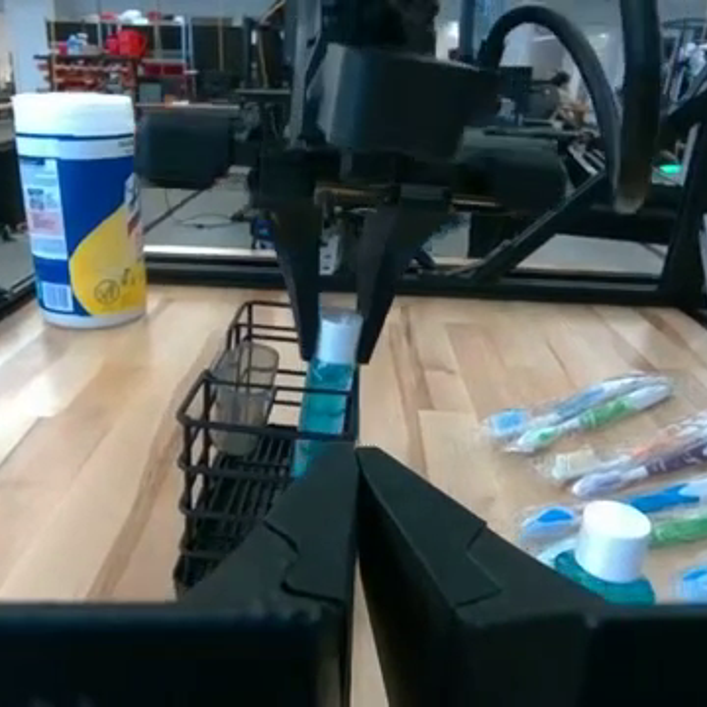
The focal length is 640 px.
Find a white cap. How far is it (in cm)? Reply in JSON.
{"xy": [615, 529], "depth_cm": 23.5}
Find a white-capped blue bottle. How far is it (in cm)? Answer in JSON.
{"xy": [332, 366], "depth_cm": 30.1}
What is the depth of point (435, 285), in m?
0.75
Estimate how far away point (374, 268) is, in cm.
29.4
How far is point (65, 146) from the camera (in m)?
0.57
